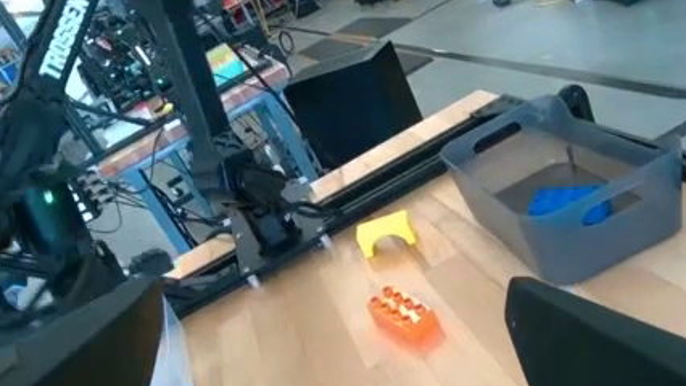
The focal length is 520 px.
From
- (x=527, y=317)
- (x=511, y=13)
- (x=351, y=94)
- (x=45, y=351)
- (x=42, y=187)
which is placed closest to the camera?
(x=45, y=351)

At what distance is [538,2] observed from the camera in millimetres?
4209

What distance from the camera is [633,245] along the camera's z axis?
17.53 inches

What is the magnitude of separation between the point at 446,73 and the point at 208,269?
3.30 m

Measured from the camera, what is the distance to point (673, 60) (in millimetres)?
2583

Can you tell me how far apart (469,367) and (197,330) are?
1.178 feet

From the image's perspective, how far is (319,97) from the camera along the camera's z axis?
8.956ft

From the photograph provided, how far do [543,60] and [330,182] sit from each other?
2.79 meters

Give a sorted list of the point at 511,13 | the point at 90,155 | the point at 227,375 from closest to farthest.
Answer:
the point at 227,375, the point at 90,155, the point at 511,13

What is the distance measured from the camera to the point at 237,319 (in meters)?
0.62

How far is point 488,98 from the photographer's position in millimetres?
823

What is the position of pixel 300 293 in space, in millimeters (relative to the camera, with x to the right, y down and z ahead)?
(-52, 120, 613)

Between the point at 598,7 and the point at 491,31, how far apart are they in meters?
0.75

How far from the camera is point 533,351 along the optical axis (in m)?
0.10

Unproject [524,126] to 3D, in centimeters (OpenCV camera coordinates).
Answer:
(20.6, -7.6, 61.9)

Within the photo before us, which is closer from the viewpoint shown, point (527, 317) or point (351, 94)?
point (527, 317)

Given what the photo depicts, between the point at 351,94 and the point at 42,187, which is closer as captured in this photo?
the point at 42,187

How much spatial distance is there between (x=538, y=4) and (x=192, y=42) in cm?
415.2

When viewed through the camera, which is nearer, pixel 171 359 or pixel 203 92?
pixel 171 359

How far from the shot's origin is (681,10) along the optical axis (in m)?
3.01

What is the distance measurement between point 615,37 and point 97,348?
137.61 inches

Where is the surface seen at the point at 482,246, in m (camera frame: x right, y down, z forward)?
(0.141, 0.056, 0.547)

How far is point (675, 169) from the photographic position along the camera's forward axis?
1.412ft
